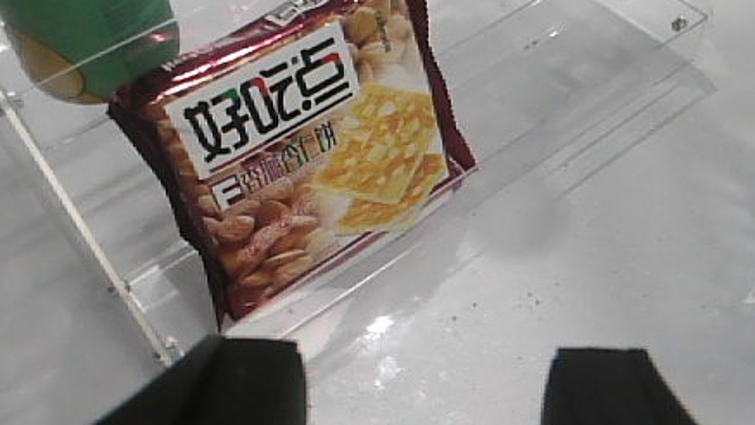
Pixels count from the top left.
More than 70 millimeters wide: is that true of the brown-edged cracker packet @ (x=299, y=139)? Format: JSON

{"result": true}

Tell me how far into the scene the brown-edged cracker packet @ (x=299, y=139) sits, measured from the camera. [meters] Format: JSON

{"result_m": 0.358}

